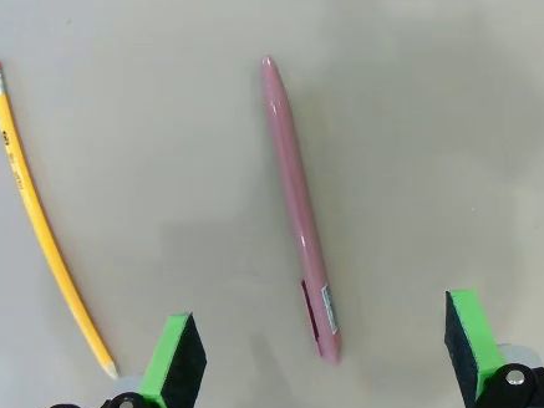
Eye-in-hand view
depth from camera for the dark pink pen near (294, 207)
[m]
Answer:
0.188 m
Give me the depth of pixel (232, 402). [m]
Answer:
0.237 m
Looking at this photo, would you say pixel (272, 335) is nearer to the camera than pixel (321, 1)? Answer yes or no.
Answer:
no
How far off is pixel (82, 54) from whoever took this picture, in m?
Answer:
0.180 m
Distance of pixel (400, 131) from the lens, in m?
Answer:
0.173 m
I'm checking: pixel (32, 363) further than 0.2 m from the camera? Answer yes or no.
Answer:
yes
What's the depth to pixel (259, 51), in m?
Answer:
0.170 m
